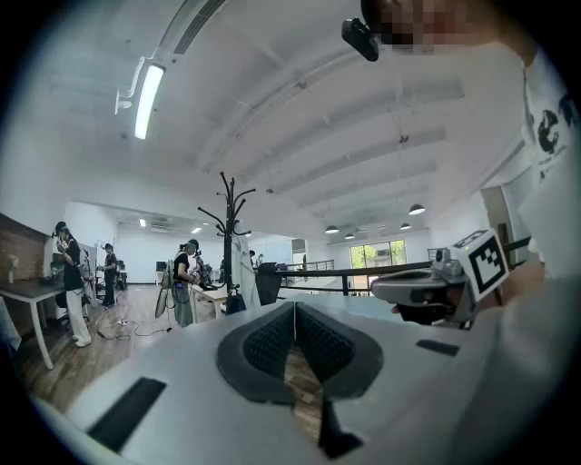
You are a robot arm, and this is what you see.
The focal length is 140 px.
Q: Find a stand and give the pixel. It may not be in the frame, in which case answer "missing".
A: <229, 227>
